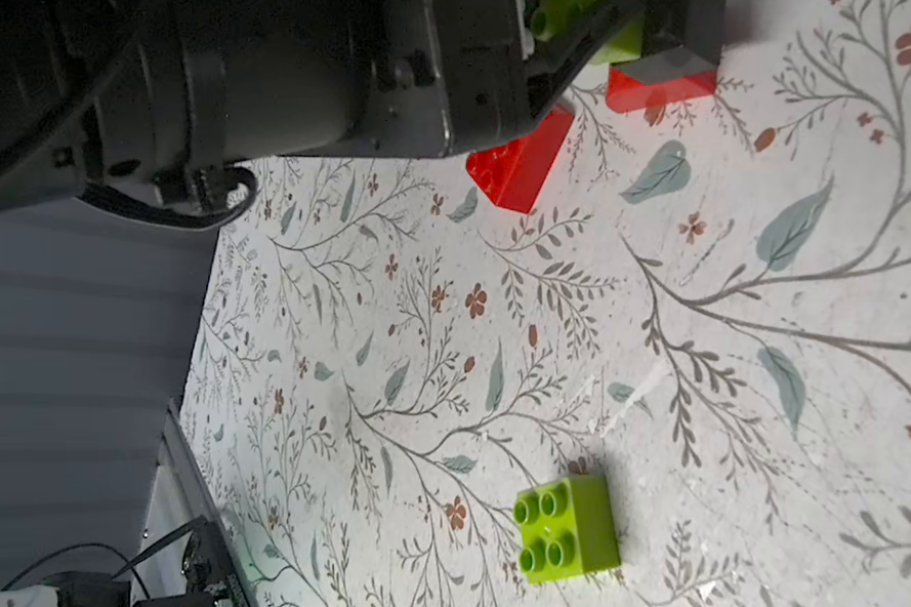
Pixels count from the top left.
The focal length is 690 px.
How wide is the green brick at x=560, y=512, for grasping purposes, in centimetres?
3.5
